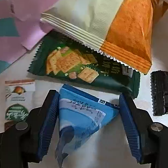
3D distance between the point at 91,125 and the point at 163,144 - 5.1 centimeters
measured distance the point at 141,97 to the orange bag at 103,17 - 7.3 centimeters
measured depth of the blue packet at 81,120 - 10.6 centimeters
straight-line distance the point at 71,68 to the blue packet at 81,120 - 4.8 centimeters
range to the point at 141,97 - 13.4 centimeters
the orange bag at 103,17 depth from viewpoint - 11.7 centimeters
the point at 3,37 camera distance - 11.8 centimeters
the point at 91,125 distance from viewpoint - 10.7 centimeters
